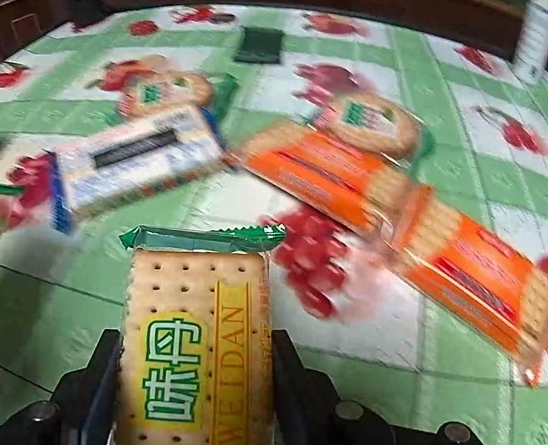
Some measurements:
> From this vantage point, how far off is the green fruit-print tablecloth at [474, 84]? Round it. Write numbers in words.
thirty-eight centimetres
